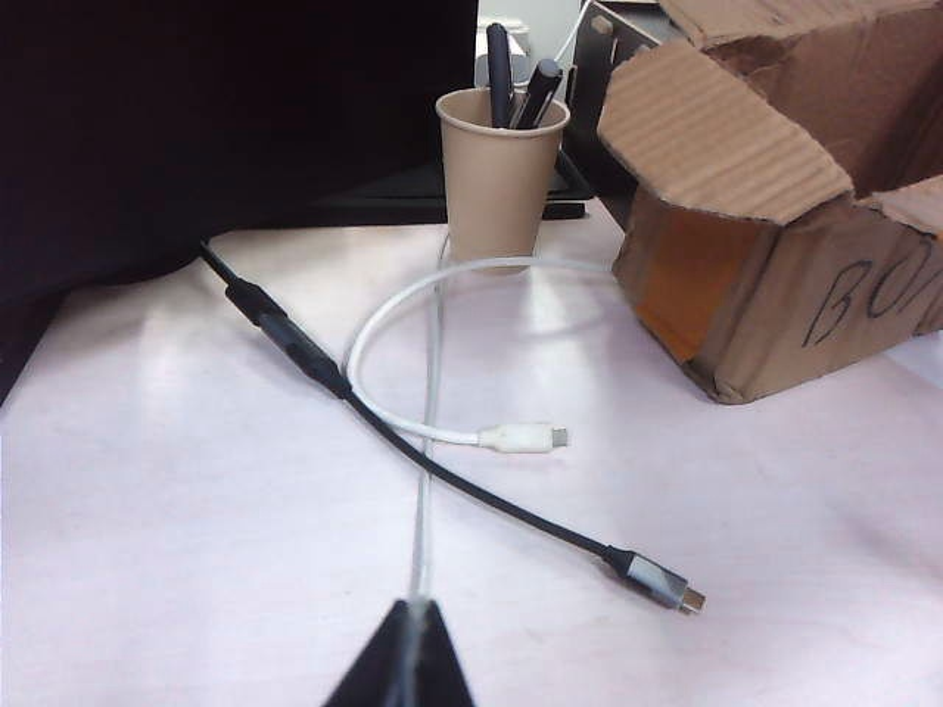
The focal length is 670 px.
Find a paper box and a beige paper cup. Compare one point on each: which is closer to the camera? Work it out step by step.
Paper box: at (777, 136), depth ≈ 24.1 cm
Beige paper cup: at (498, 168), depth ≈ 36.0 cm
Compare the depths: 24.1 < 36.0
Closer to the camera: paper box
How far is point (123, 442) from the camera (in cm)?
28.3
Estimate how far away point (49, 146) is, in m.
0.264
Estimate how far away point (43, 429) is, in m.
0.286
